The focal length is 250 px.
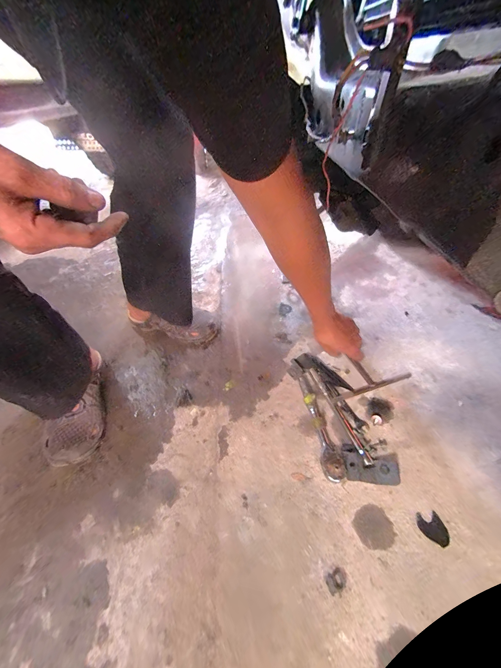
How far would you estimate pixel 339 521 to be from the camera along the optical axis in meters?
0.374

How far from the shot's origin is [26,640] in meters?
0.316

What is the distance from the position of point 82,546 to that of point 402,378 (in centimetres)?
62.0

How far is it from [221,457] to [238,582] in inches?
6.29

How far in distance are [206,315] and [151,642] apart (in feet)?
1.792

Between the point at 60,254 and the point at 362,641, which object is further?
the point at 60,254

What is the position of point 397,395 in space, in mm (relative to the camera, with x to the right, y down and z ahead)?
(291, 122, 503)

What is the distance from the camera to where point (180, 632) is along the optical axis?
316 mm

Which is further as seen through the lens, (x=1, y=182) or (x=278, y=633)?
(x=278, y=633)

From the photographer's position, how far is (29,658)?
1.008 ft

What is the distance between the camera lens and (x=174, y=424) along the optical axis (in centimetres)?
50.2

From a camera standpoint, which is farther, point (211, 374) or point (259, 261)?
point (259, 261)

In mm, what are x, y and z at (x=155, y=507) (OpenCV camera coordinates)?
(-153, 278, 408)

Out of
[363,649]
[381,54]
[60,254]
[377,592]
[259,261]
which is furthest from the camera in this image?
[60,254]

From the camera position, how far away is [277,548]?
0.359m

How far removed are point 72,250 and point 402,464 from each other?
4.105 ft

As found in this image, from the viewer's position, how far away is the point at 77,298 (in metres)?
0.823

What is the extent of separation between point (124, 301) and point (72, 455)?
19.22 inches

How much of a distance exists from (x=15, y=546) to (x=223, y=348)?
469 mm

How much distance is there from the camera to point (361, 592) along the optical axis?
1.057 ft

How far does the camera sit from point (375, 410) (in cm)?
48.2

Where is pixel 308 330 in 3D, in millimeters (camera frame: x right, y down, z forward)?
(144, -8, 636)

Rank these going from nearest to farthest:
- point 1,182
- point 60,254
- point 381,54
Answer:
point 381,54 → point 1,182 → point 60,254
